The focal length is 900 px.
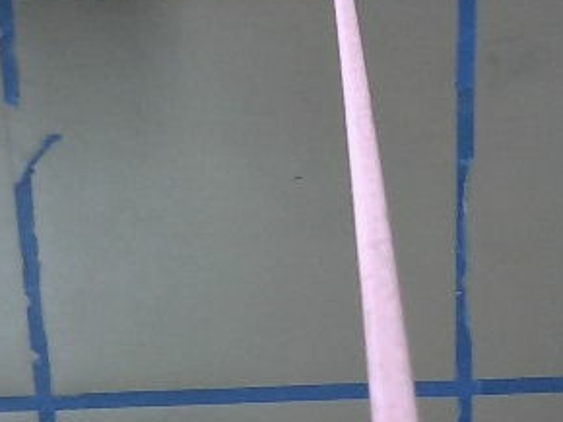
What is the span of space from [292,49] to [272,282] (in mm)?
132

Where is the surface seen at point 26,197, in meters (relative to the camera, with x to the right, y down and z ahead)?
(-0.141, -0.008, 0.507)

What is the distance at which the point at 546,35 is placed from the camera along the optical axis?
47.3 cm

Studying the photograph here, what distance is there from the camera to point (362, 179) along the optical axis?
21.3 cm

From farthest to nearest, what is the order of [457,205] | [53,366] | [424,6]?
[53,366]
[457,205]
[424,6]

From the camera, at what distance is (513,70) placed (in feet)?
1.572

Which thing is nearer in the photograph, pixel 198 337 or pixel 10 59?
pixel 10 59

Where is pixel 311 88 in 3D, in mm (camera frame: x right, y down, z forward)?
(16, -66, 485)

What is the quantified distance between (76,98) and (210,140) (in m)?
0.075

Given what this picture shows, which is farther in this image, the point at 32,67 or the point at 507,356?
the point at 507,356

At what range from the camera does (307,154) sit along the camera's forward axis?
495mm

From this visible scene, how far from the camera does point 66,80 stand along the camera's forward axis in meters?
0.488

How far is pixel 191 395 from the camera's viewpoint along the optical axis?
53.7cm

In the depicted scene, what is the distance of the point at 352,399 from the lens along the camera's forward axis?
1.754ft

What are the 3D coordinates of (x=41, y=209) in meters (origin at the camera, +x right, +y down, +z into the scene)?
(-0.133, -0.001, 0.509)

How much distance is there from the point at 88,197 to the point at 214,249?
0.247ft

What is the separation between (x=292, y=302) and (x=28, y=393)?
16.3cm

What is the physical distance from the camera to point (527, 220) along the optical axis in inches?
19.77

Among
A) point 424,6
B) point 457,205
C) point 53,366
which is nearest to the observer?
point 424,6

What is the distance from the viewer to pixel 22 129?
1.628 ft

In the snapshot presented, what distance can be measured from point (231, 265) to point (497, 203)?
15.3cm

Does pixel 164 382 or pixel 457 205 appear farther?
pixel 164 382
